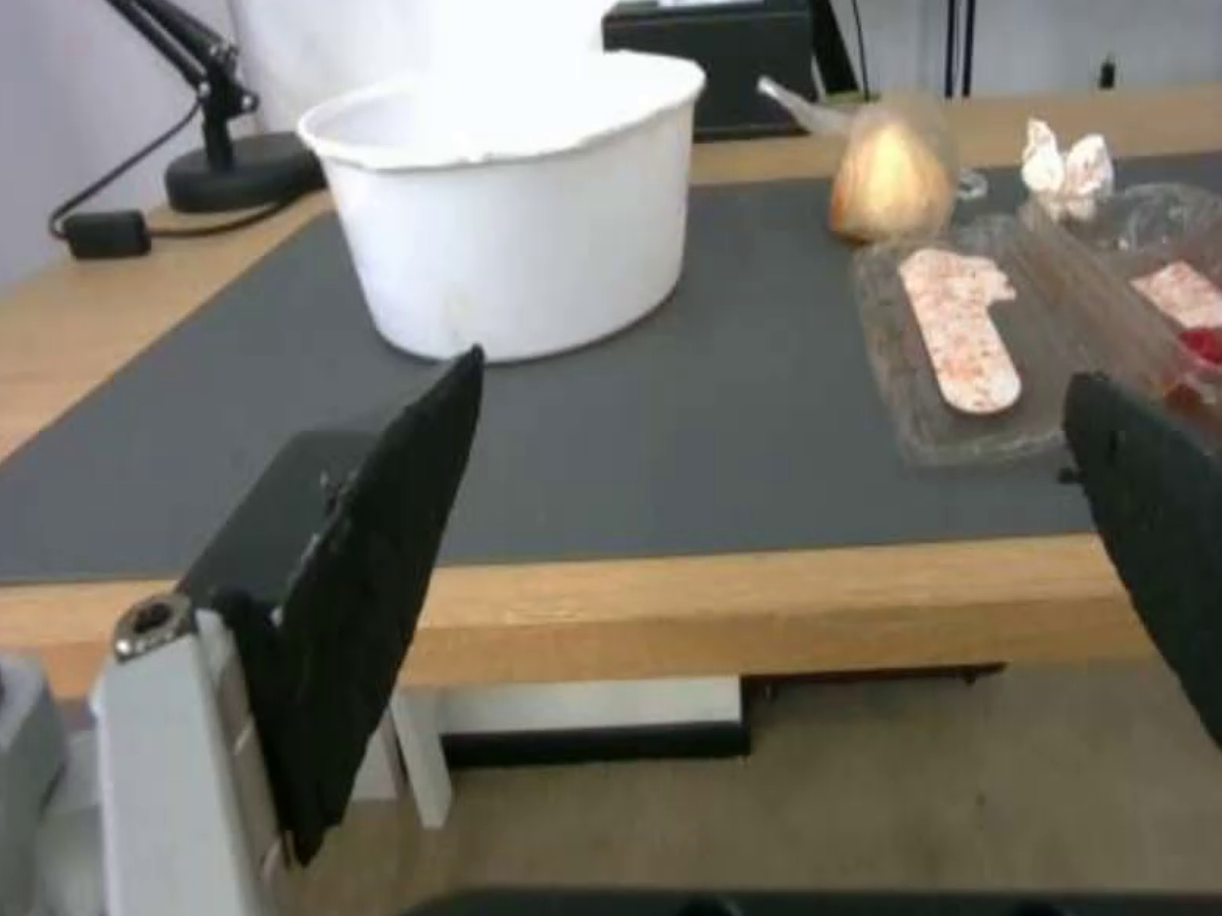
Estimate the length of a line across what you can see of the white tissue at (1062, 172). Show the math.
True size ≈ 5.7 cm
Edge pixels: (1022, 166), (1112, 181)
Size in pixels = √((1112 - 1022)² + (181 - 166)²) = 91 px
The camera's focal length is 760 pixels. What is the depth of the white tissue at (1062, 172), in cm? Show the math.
Distance = focal length × true size / size in pixels = 760 × 5.7 / 91 = 47.6 cm
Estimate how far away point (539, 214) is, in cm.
35.6
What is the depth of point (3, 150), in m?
0.756
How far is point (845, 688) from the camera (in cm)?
132.9
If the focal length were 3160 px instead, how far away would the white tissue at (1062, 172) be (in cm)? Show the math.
Distance = focal length × true size / size in pixels = 3160 × 5.7 / 91 = 197.9 cm
